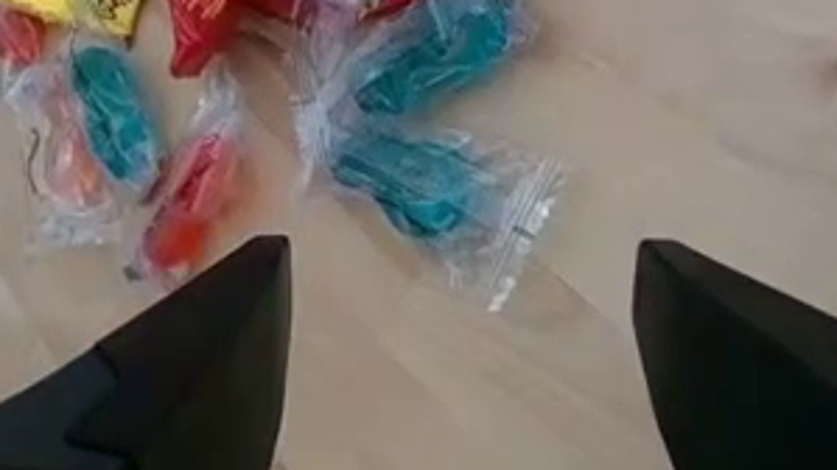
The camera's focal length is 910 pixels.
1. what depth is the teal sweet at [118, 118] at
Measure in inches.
It's roughly 11.4 in from the lens.
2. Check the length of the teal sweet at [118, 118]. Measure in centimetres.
Probably 5.3 cm.
